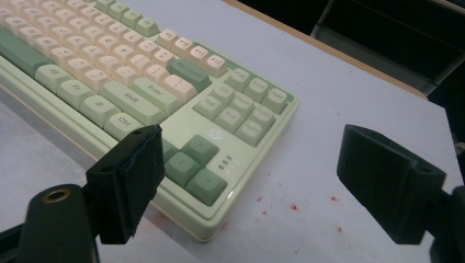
Width-wise, the arrow key located at 194,164 comes in at 1.7 centimetres.
Relative to the camera, the arrow key located at 194,164 sits at a depth of 14.8 centimetres.
